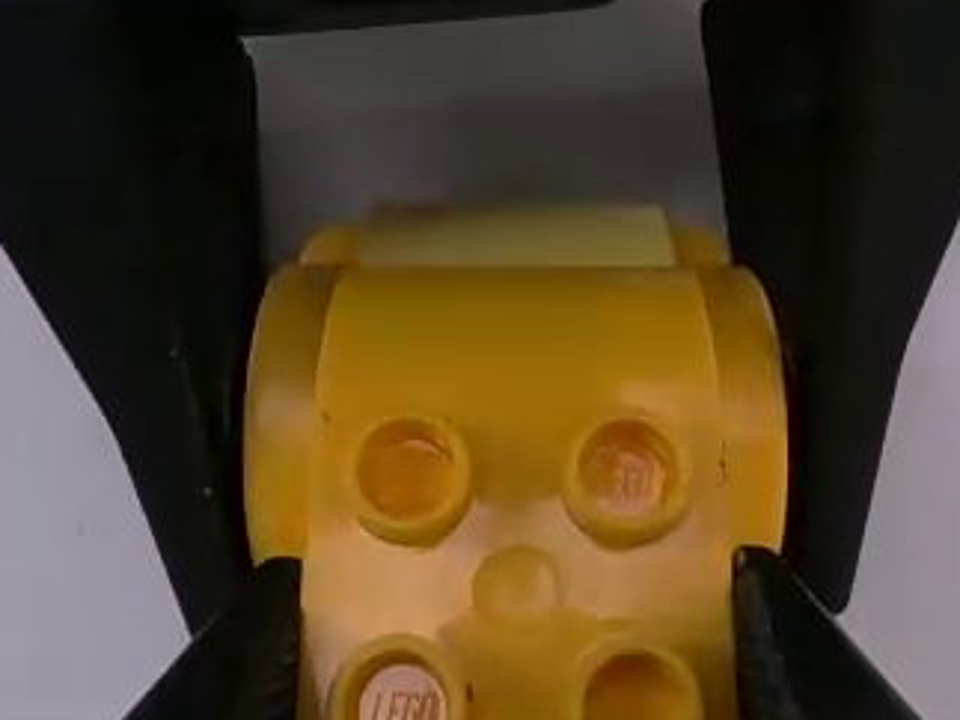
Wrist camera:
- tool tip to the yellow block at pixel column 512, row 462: 1.5 centimeters.
